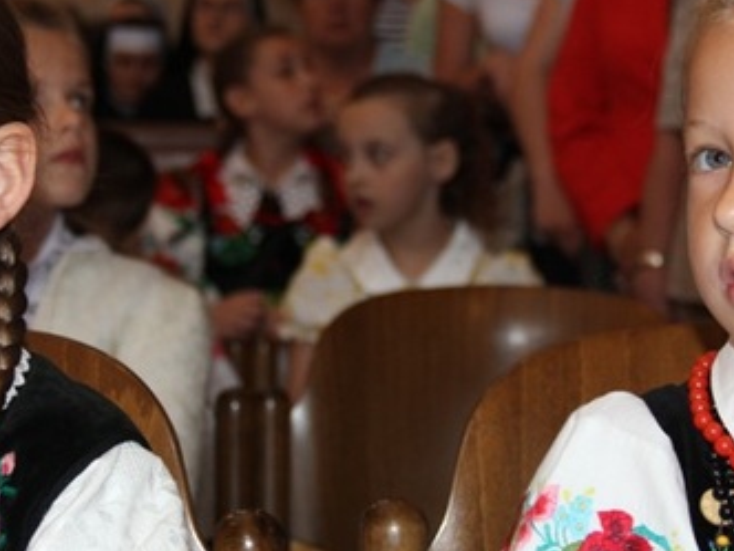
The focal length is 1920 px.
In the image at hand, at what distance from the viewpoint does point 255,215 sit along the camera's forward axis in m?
4.07

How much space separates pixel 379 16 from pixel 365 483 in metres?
2.73

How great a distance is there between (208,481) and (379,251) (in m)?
1.21

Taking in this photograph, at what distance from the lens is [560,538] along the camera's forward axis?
4.39ft

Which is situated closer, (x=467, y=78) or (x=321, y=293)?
(x=321, y=293)

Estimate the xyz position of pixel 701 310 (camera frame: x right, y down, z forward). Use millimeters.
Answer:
(468, 50, 2715)

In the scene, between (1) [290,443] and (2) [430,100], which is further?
(2) [430,100]

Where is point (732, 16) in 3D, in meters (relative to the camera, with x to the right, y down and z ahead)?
(0.26, -0.18, 1.39)

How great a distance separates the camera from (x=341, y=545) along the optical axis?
1.98 meters

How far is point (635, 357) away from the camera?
5.28ft

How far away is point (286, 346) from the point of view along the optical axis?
8.77 feet

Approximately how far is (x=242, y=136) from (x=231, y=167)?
146 millimetres

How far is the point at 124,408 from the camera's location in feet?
4.75

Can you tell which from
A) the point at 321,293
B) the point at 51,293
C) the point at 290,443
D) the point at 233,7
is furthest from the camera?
the point at 233,7

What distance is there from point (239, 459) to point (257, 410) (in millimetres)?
55

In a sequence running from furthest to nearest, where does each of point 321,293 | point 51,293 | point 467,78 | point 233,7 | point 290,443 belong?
point 233,7, point 467,78, point 321,293, point 51,293, point 290,443

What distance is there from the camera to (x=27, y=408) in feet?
4.31

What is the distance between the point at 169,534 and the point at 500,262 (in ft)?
7.51

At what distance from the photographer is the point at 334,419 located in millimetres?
2037

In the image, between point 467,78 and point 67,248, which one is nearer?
point 67,248

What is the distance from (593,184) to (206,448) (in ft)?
4.25

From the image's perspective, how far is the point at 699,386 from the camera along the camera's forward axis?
144cm

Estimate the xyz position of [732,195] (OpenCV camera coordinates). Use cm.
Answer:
(25, -5, 132)
